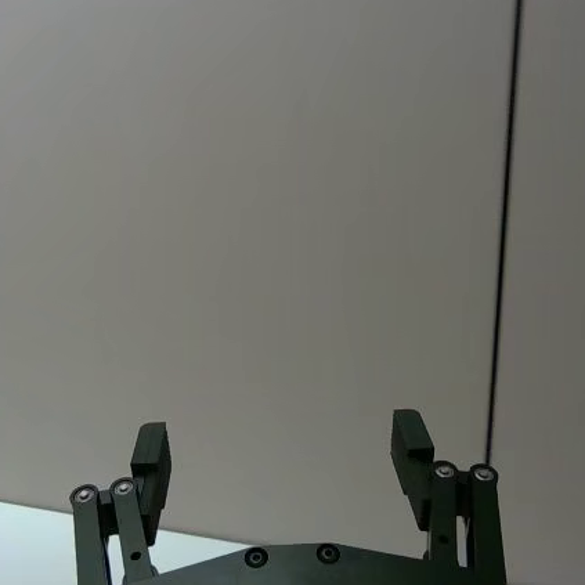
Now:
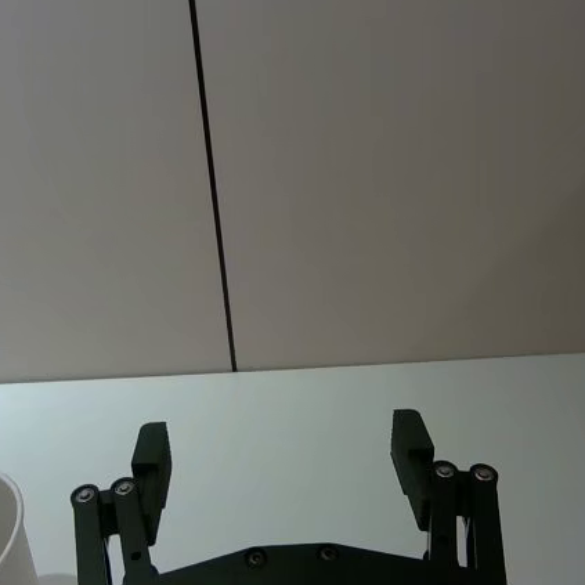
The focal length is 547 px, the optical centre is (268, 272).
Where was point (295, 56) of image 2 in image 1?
out of view
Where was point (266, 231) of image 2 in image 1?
[549, 433]
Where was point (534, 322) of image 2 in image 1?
out of view
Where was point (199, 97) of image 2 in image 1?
[497, 282]
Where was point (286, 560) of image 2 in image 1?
on the gripper
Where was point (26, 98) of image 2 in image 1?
[309, 265]
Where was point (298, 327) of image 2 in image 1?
[570, 549]
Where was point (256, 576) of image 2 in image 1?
on the gripper
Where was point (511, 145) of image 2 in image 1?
out of view
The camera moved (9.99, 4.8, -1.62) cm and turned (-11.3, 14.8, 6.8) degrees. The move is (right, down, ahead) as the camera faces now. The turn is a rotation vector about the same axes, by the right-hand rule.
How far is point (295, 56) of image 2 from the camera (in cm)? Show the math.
Same point in image 1: out of view, so can't triangulate
Estimated depth: about 37.7 cm
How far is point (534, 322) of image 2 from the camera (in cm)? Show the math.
Same point in image 1: out of view, so can't triangulate
Estimated depth: about 48.2 cm
